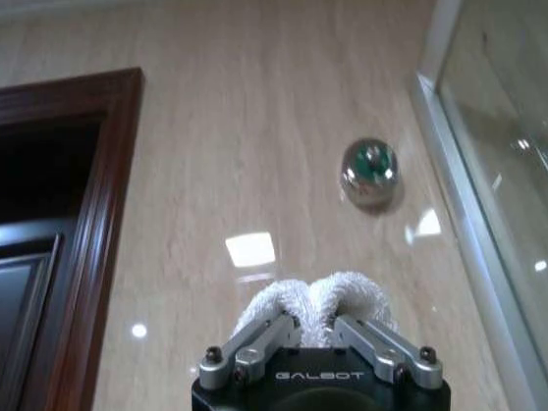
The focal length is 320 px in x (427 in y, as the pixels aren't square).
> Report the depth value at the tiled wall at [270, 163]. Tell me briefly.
The camera is 54cm from the tiled wall at [270, 163].
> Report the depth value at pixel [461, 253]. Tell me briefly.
The camera is 43cm from pixel [461, 253].
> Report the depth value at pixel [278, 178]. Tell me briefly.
The camera is 52cm from pixel [278, 178].
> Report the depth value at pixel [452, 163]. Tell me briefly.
The camera is 47cm from pixel [452, 163].
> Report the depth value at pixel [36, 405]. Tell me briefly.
The camera is 52cm from pixel [36, 405].
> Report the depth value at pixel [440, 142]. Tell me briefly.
The camera is 49cm from pixel [440, 142].
